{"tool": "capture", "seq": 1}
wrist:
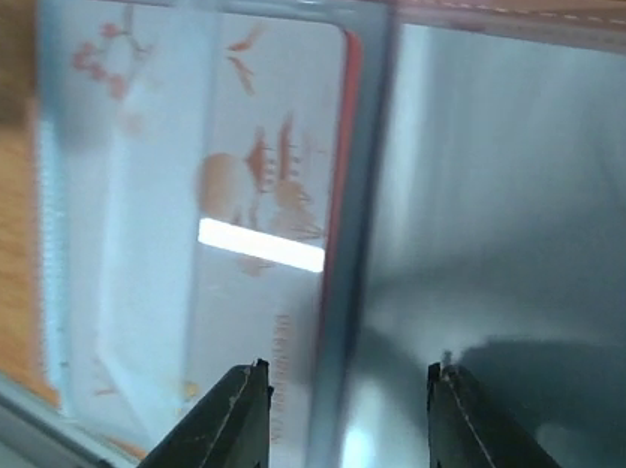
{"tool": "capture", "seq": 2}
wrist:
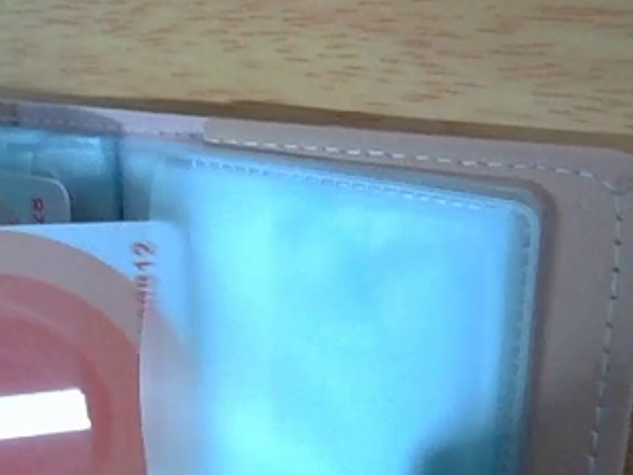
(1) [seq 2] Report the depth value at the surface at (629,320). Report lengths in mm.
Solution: 81
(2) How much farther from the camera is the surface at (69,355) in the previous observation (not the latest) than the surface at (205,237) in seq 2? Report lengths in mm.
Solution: 24
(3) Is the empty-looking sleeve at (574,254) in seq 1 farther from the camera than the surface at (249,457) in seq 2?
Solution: no
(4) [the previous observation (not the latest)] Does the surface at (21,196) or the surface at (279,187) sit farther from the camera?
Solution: surface at (21,196)
